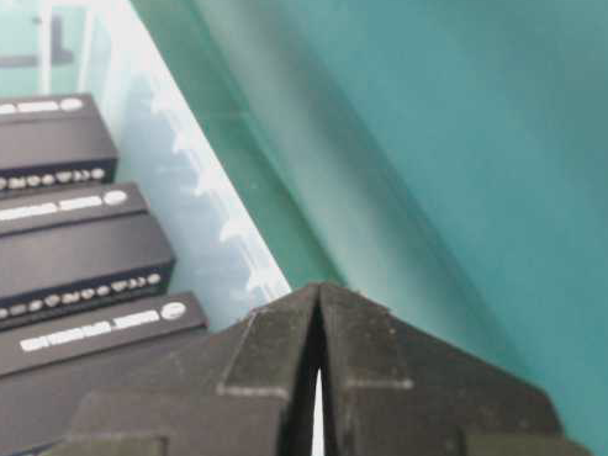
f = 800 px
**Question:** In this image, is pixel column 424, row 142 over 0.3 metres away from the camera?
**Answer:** yes

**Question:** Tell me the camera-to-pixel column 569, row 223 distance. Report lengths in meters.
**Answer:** 0.462 metres

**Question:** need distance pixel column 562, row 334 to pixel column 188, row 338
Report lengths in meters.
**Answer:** 0.229 metres

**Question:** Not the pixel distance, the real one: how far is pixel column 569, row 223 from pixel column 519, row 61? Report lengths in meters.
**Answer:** 0.101 metres

